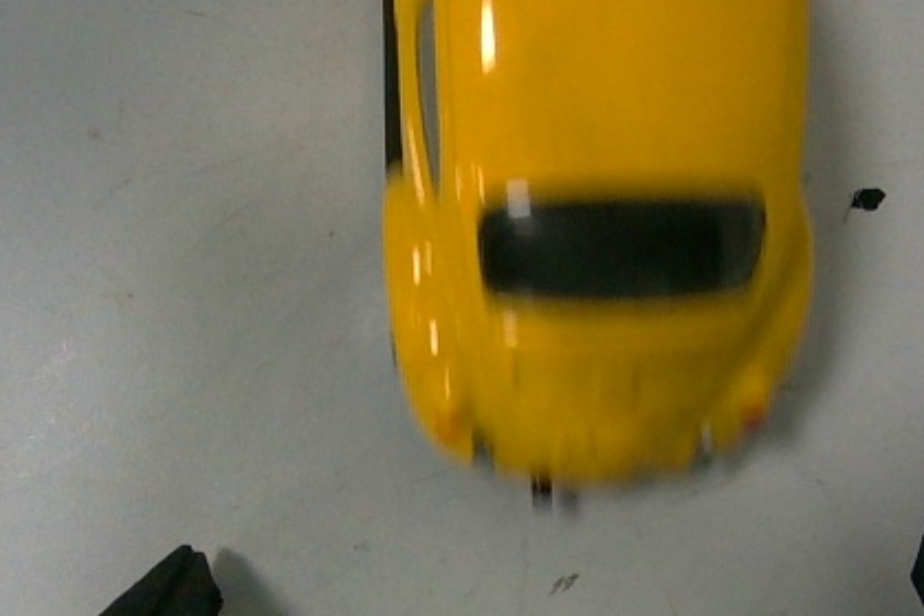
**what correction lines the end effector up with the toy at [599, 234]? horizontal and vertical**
right: 0.2 in, up: 1.6 in

